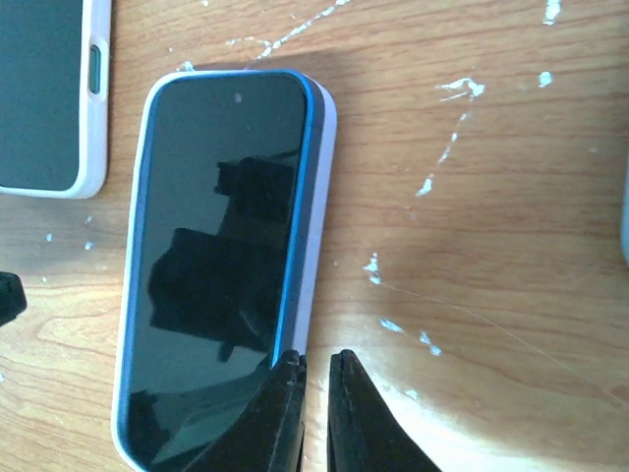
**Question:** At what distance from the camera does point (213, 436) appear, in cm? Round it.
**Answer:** About 13 cm.

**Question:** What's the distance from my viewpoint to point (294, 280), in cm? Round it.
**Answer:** The depth is 11 cm.

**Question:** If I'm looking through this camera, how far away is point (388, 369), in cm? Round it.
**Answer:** It's about 12 cm away.

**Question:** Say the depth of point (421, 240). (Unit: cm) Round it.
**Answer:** About 11 cm.

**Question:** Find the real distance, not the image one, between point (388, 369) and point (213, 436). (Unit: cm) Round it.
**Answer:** It's about 6 cm.

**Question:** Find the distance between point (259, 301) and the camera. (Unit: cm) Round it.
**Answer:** That's 12 cm.

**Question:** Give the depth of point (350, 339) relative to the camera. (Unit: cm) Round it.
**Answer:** It's 12 cm away.

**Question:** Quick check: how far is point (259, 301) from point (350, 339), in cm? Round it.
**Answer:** I'd say 3 cm.

